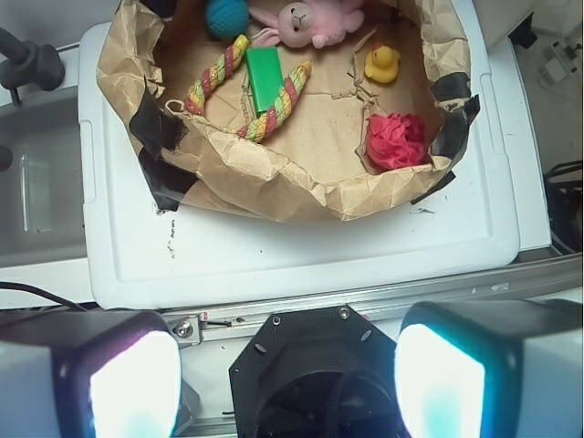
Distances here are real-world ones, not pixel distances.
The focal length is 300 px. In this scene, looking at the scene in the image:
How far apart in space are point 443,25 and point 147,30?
19.7 centimetres

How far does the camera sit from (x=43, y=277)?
0.29 m

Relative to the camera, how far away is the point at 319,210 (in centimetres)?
17.2

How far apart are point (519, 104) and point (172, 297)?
397 mm

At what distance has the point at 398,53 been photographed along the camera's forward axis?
0.27 metres

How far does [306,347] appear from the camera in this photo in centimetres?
23.8

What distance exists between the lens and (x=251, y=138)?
26.3 centimetres

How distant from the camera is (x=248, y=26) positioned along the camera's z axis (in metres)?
0.27

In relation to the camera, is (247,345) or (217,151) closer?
(217,151)

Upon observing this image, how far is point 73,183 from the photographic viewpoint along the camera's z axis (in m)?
0.29

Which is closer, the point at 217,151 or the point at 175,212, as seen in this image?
the point at 217,151

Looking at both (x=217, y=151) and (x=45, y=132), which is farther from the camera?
(x=45, y=132)

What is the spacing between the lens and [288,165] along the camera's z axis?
168 mm

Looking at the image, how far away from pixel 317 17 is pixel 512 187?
24.6 cm

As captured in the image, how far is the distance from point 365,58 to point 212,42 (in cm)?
15.0

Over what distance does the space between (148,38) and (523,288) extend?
388mm

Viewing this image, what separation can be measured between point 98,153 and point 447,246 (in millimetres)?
352

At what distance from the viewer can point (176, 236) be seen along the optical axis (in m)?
0.29

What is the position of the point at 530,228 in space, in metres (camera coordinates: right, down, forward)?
(0.250, 0.005, 0.279)

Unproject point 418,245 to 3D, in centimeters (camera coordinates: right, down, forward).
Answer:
(13.3, 2.0, 28.1)

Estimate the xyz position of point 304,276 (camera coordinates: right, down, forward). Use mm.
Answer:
(25, 50, 281)
